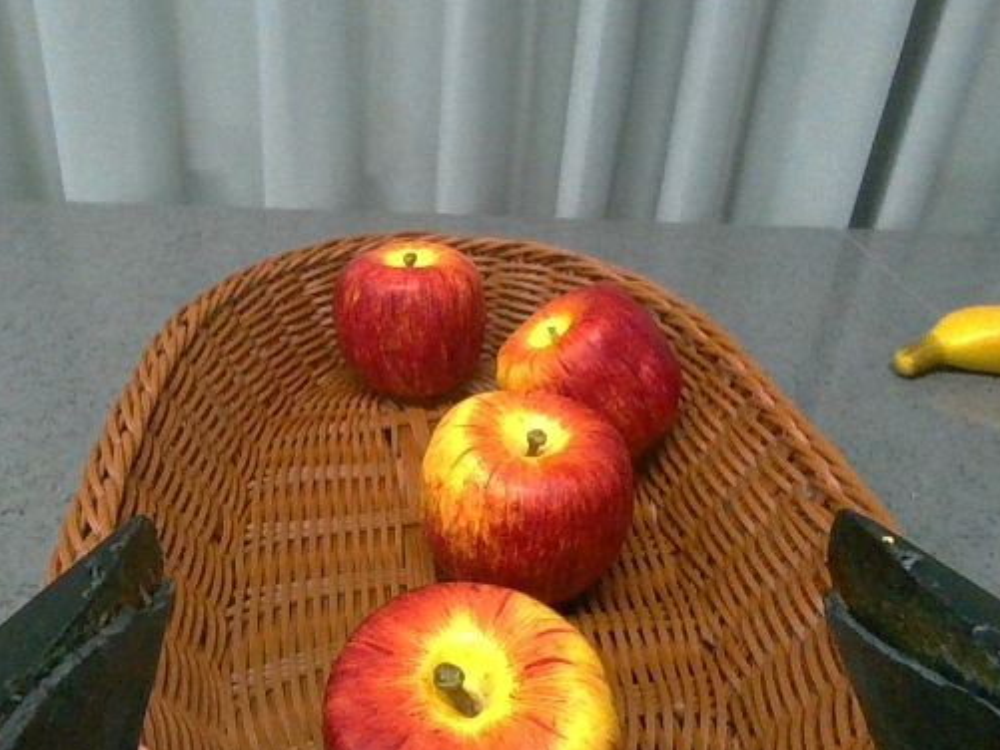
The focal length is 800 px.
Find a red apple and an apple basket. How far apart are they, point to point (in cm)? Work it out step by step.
Red apple: pixel (406, 296), depth ≈ 34.0 cm
Apple basket: pixel (274, 473), depth ≈ 33.5 cm
Difference across the image ≈ 9.3 cm
Depth difference = 34.0 - 33.5 = 0.5 cm
Distance = √(difference across the image² + depth difference²) = √(9.3² + 0.5²) = 9.3 cm
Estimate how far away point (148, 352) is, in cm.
31.6
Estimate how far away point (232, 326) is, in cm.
36.2
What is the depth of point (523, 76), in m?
0.631
